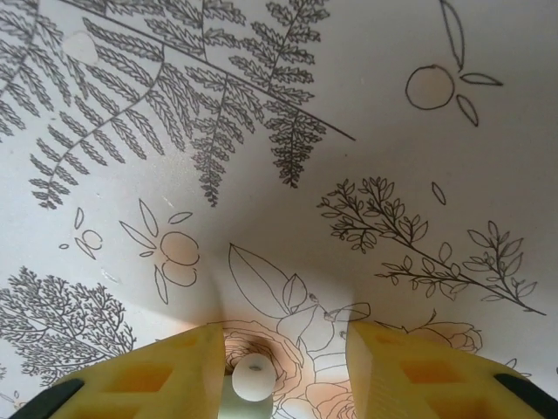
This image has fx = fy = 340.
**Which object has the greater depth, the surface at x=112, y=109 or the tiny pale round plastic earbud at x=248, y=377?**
the tiny pale round plastic earbud at x=248, y=377

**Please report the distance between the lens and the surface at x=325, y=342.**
approx. 9.5 centimetres

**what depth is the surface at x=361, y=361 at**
approx. 8.0 centimetres

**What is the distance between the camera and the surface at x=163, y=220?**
approx. 8.4 centimetres

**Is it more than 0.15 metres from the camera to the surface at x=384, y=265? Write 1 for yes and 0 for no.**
0

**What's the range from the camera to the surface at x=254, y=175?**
approx. 7.4 centimetres

